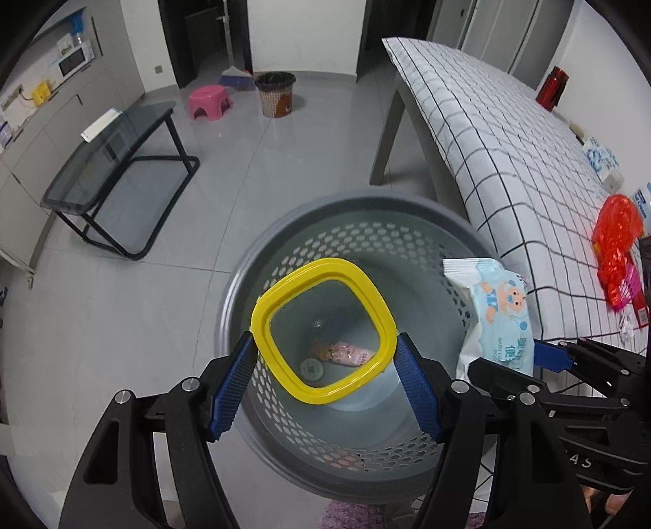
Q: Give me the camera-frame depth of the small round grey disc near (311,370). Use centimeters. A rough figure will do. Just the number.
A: 39
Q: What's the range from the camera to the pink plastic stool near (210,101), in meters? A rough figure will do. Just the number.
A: 1.28
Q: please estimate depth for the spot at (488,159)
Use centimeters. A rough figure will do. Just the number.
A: 23
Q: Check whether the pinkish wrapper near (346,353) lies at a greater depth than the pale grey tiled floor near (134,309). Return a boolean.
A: false
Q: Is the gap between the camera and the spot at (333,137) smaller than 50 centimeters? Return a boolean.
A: false
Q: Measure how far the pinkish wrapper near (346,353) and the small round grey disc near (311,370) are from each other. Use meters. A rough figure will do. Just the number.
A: 0.06
